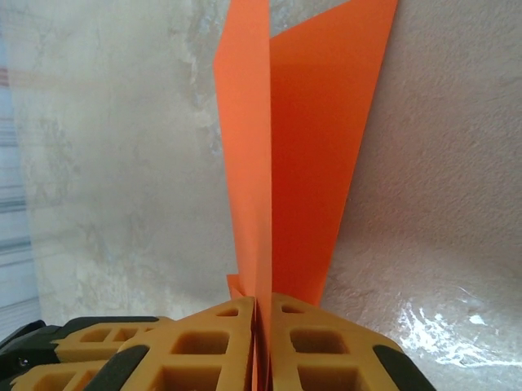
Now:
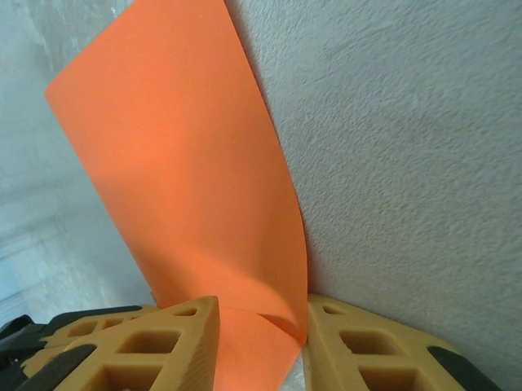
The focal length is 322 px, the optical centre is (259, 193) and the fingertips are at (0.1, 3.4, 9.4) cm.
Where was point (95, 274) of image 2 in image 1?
[165, 272]
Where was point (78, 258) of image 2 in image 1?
[147, 256]
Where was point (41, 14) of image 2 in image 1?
[201, 39]
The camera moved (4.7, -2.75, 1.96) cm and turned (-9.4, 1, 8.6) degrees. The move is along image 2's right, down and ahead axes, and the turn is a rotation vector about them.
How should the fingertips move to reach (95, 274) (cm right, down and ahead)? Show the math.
Match in image 1: (165, 272)
Lens distortion: small
Corrected for the turn = (165, 272) rotated by (9.4, -1, -8.6) degrees = (170, 231)
Parallax in x = 170 - 95 = 75 px
Pixels from centre = 170 - 259 = -89 px
Depth = (focal length * move right - pixels from centre * move ahead) / parallax = (322 * 4.7 - (-89) * 1.96) / 75 = (1513.4 - (-174.44)) / 75 = 1687.84 / 75 = 22.5 cm
Right of the camera = (x - centre x) * depth / focal length = (95 - 259) * 22.5 / 322 = -11.5 cm
Down from the camera = (y - centre y) * depth / focal length = (274 - 193) * 22.5 / 322 = 5.7 cm
Offset = (right, down, depth) - fingertips = (-11.5, 5.7, 22.5) - (0.1, 3.4, 9.4) = (-11.6, 2.3, 13.1) cm
Between the fingers? no
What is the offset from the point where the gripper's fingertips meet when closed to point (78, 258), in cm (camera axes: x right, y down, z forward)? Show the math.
Match in image 1: (147, 256)
Lens distortion: small
Corrected for the turn = (147, 256) rotated by (9.4, -1, -8.6) degrees = (150, 219)
Parallax in x = 150 - 78 = 72 px
Pixels from centre = 150 - 259 = -109 px
Depth = (focal length * move right - pixels from centre * move ahead) / parallax = (322 * 4.7 - (-109) * 1.96) / 72 = (1513.4 - (-213.64)) / 72 = 1727.04 / 72 = 24.0 cm
Right of the camera = (x - centre x) * depth / focal length = (78 - 259) * 24.0 / 322 = -13.5 cm
Down from the camera = (y - centre y) * depth / focal length = (258 - 193) * 24.0 / 322 = 4.8 cm
Offset = (right, down, depth) - fingertips = (-13.5, 4.8, 24.0) - (0.1, 3.4, 9.4) = (-13.6, 1.4, 14.6) cm
Between the fingers? no
